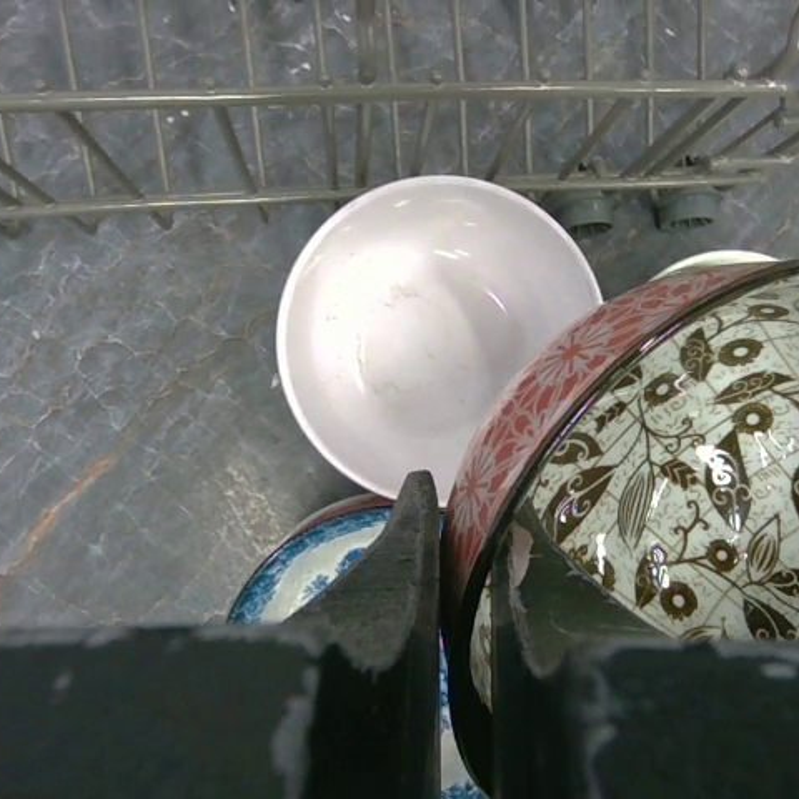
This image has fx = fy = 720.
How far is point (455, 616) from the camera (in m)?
0.081
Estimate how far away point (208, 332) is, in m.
0.332
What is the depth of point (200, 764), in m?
0.030
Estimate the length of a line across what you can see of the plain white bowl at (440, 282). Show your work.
True size ≈ 10.8 cm
Opposite edges: (318, 449), (514, 193)
Apparent size = √((514 - 318)² + (449 - 193)²) = 322 px
